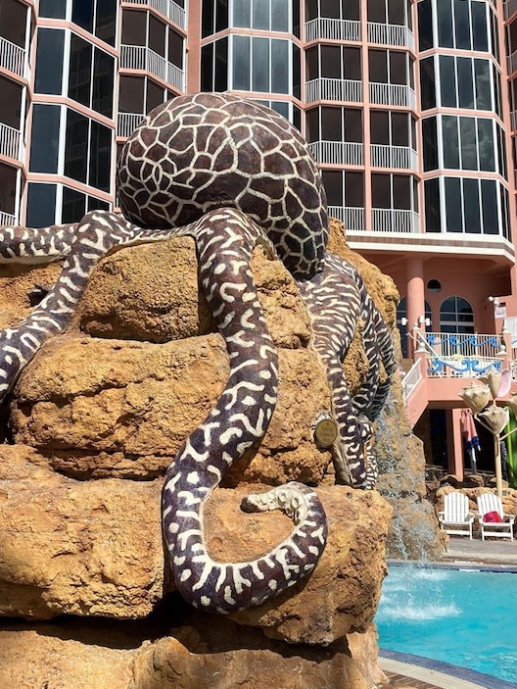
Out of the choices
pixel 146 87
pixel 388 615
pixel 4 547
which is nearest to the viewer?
pixel 4 547

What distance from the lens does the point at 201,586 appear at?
310cm

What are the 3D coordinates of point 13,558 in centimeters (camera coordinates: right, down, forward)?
(-115, 100, 329)

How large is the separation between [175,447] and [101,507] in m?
0.48

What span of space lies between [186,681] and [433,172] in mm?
27970

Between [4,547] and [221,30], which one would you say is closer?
[4,547]

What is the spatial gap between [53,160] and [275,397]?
22229 mm

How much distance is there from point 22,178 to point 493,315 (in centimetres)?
2023

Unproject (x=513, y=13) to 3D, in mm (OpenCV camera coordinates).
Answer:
(11526, -14957, 31468)

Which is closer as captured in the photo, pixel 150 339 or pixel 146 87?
pixel 150 339

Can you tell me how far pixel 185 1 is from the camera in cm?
3033

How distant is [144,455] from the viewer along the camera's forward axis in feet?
11.9

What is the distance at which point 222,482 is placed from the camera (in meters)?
3.61

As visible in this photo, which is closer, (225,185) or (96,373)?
(96,373)

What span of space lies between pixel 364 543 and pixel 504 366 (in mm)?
21019

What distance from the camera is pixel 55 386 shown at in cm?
368

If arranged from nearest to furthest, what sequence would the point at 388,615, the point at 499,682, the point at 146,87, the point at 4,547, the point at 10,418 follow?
the point at 4,547
the point at 10,418
the point at 499,682
the point at 388,615
the point at 146,87

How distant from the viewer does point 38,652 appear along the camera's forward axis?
3379 millimetres

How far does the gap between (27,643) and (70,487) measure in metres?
0.76

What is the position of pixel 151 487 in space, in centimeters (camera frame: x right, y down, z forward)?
(-54, 72, 353)

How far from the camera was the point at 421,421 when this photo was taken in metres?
25.8

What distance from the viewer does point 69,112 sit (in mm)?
24098

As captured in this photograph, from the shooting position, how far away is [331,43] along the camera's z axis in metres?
28.8
